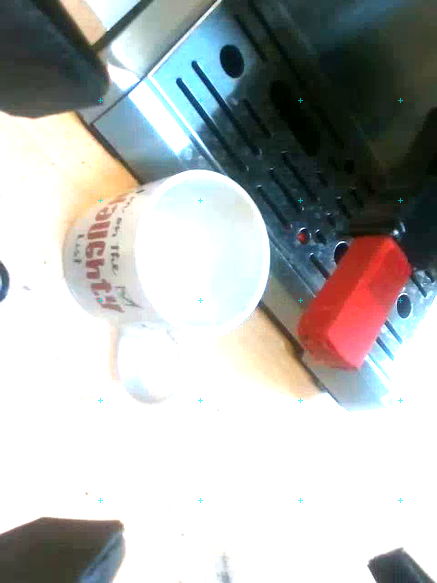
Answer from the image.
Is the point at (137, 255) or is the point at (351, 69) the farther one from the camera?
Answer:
The point at (351, 69) is more distant.
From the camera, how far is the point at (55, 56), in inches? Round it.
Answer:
About 4 in from the camera.
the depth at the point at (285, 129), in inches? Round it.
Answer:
I'd say 14 in.
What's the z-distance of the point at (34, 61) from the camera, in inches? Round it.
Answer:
Roughly 4 in.
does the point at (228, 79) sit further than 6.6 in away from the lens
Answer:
Yes
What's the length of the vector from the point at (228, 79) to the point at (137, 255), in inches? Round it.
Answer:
Roughly 5 in.
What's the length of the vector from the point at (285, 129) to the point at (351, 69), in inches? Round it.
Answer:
Just about 2 in.
